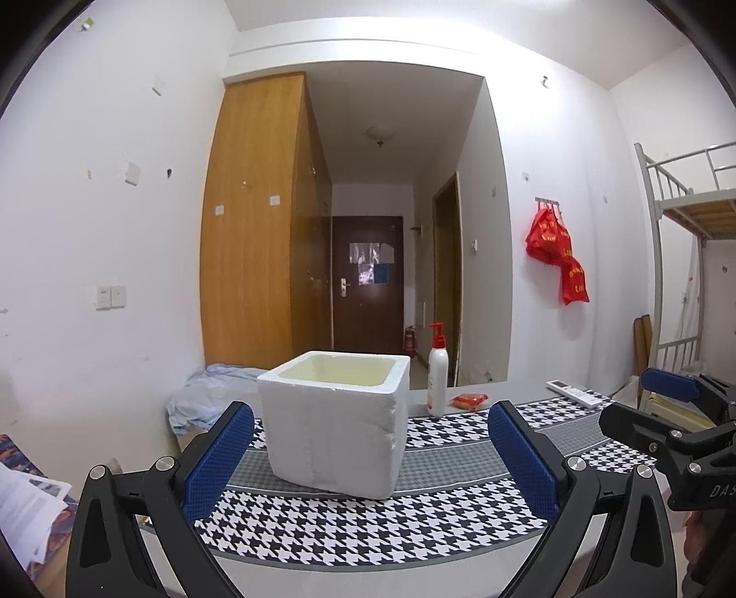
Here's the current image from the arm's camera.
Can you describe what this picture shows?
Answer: A gripper with blue-padded jaws faces a table holding a white foam box, a white bottle with a red pump and a small red packet, in a white-walled room with a wooden wardrobe, a dark door and a bunk bed.
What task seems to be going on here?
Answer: Probably handling items on a table
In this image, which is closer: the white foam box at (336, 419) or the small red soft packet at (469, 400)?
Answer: The white foam box
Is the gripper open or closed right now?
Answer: The gripper is open, with its two jaws spread wide apart.
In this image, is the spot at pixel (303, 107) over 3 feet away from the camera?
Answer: Yes
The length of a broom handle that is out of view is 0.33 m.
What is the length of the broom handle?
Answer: The broom handle is 0.33 m long.
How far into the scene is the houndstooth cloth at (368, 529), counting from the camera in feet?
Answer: 0.9 feet
